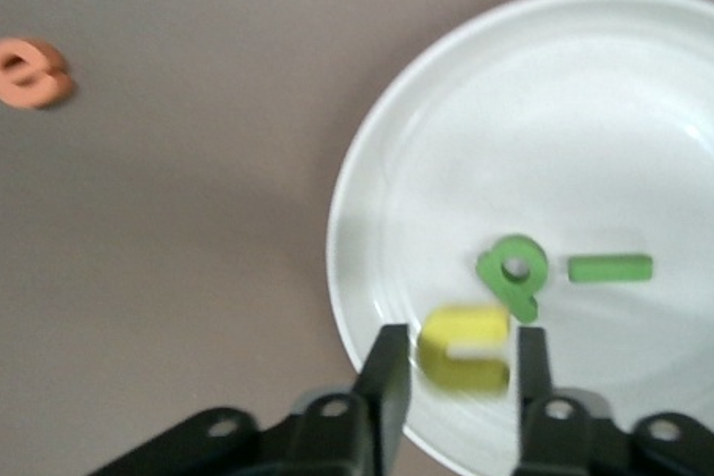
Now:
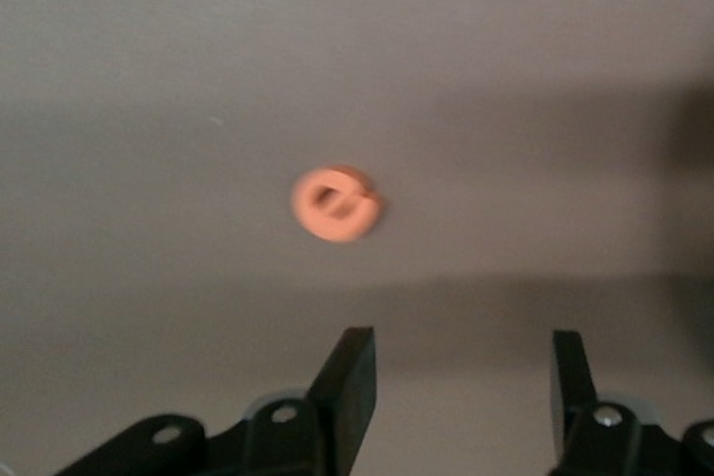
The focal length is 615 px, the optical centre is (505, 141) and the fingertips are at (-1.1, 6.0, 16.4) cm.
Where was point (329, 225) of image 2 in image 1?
[13, 92]
